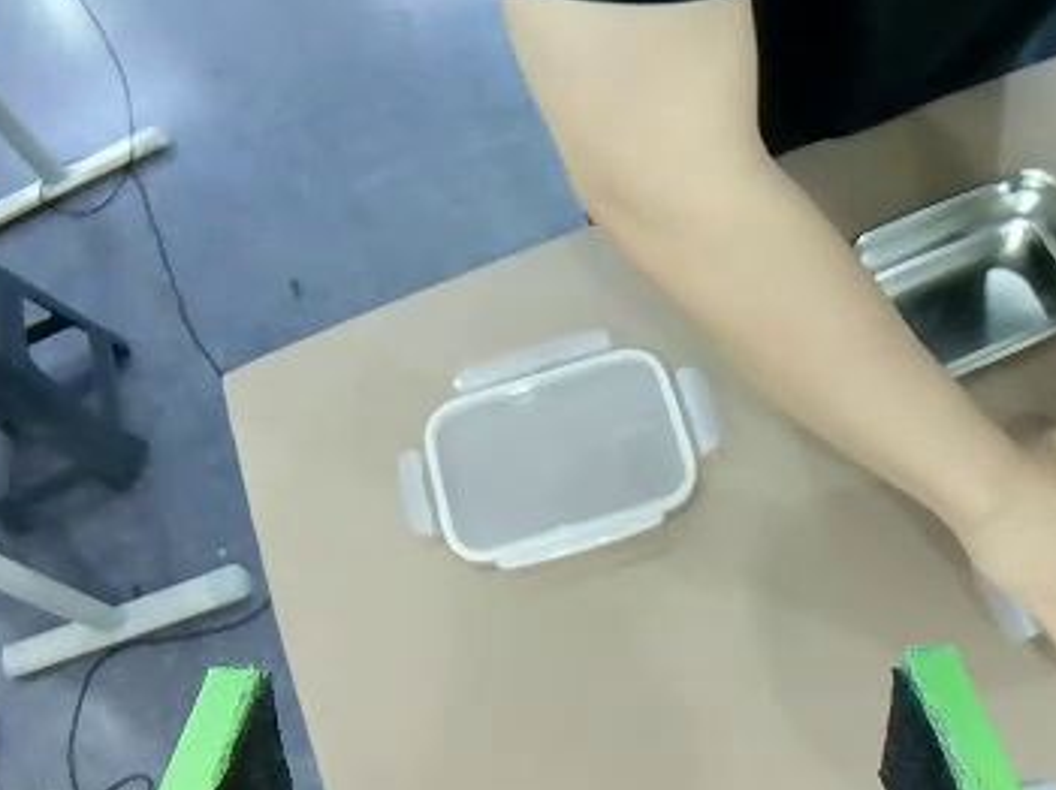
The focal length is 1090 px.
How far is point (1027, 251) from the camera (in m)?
0.813
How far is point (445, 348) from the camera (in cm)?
84.8
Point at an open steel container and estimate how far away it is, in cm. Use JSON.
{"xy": [985, 272], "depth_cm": 81.4}
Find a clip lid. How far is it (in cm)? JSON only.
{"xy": [553, 456], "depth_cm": 79.6}
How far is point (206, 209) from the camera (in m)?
2.063
